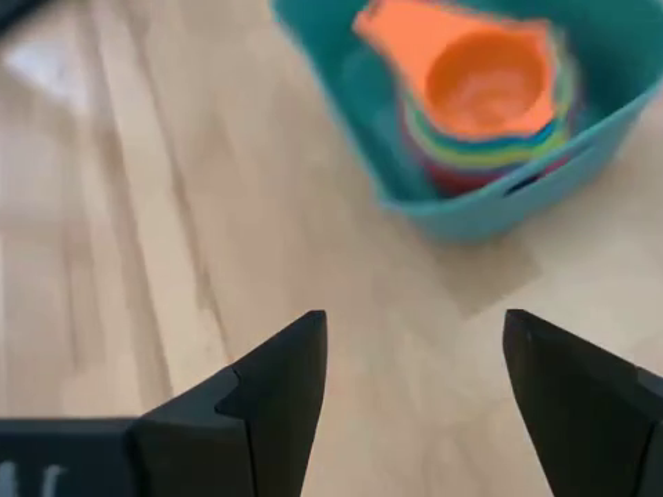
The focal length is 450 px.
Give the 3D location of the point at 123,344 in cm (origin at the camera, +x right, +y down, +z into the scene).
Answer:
(-14.3, 6.6, 32.0)

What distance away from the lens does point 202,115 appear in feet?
1.219

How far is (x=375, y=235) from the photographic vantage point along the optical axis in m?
0.271

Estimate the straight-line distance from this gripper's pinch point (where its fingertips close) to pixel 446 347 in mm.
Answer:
134

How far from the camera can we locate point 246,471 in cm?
5.9

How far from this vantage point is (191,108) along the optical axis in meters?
0.379

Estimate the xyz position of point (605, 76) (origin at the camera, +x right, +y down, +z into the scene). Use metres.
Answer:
(0.139, -0.088, 0.214)

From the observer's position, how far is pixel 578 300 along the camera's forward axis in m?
0.212

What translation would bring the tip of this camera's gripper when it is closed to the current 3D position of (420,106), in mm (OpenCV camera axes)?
(22, -86, 101)

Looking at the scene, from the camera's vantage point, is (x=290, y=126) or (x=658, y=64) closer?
(x=658, y=64)

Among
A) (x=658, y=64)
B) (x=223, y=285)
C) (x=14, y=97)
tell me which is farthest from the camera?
(x=14, y=97)

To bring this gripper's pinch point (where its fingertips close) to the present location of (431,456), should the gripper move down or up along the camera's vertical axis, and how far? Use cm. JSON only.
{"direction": "down", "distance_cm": 8.4}

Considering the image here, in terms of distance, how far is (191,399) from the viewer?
0.212 feet

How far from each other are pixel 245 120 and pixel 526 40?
0.217 metres

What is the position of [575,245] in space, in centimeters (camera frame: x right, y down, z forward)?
(12.7, -0.2, 22.2)

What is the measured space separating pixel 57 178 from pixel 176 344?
8.75 inches

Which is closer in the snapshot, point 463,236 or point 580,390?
point 580,390

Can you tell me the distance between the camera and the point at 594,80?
22.4 cm

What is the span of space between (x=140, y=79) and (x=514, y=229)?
14.20 inches

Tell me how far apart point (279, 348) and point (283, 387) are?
0.45 inches

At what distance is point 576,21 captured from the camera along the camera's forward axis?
0.221 meters

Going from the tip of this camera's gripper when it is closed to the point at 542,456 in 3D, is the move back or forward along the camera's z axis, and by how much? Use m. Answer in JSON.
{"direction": "back", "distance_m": 0.024}

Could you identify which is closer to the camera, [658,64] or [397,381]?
[658,64]

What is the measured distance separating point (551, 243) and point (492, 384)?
80 mm

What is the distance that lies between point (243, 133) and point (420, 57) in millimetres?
169

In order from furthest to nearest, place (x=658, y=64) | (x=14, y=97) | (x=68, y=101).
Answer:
(x=14, y=97)
(x=68, y=101)
(x=658, y=64)

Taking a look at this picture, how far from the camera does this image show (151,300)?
12.77 inches
